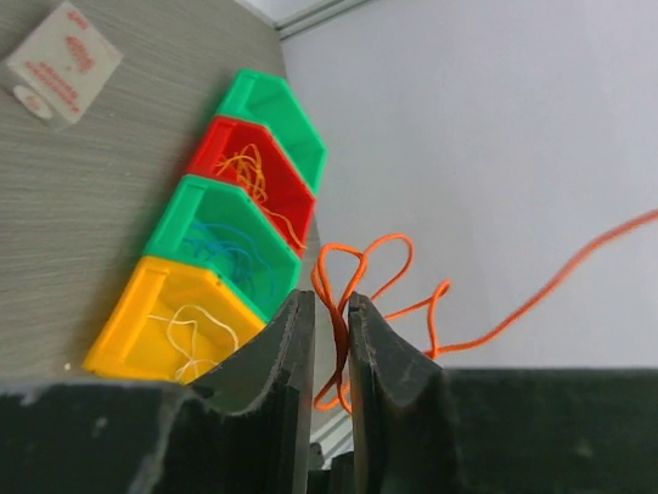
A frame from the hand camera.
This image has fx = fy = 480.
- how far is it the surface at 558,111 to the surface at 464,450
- 82.9cm
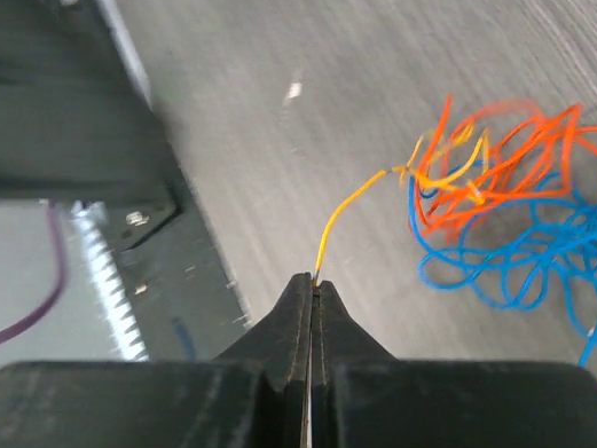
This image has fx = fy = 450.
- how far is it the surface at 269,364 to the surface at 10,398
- 4.8cm
